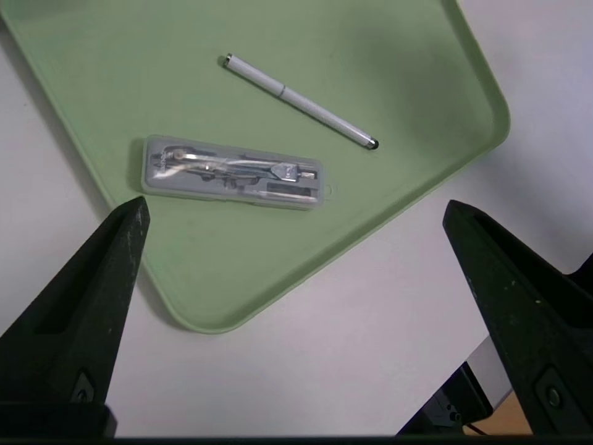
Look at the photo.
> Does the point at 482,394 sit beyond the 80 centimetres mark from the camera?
no
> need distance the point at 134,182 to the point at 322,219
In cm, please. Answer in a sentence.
A straight line from the point at 134,182 to the point at 322,219 would be 13.6 centimetres long.
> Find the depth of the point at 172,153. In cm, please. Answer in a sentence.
The point at 172,153 appears at a camera distance of 24.2 centimetres.
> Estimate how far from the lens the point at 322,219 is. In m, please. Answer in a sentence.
The point at 322,219 sits 0.302 metres from the camera.
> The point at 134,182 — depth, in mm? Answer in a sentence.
Seen from the camera, the point at 134,182 lies at a depth of 241 millimetres.
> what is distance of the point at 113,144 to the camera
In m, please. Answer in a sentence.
From the lens, the point at 113,144 is about 0.239 metres away.
